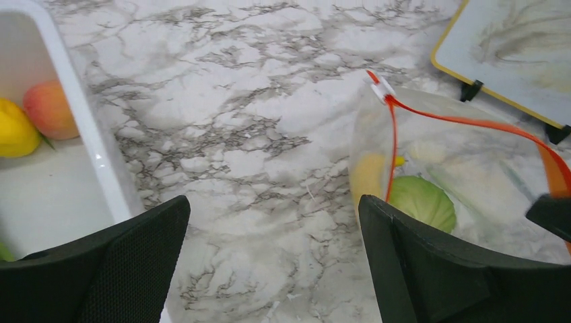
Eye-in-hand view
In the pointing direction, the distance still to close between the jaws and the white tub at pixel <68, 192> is 13.2 centimetres.
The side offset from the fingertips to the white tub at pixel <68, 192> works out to 27.5 centimetres to the left.
